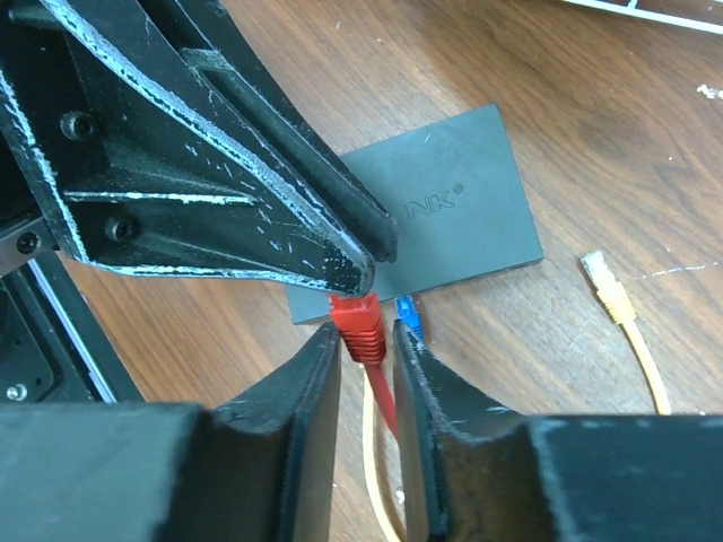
The spot at (x=620, y=490) and the spot at (x=267, y=88): which one is nearer to the camera?
=> the spot at (x=620, y=490)
Is the spot at (x=282, y=181) more remote from the camera than the spot at (x=472, y=330)? Answer yes or no.
=> no
Can you tell how far the spot at (x=358, y=418) is from the camera?
=> 0.29 metres
Which lies at a shorter distance from the camera: the spot at (x=17, y=235) or the spot at (x=162, y=400)?
=> the spot at (x=17, y=235)
From the spot at (x=282, y=181), how far is the spot at (x=620, y=490)?
=> 0.09 metres
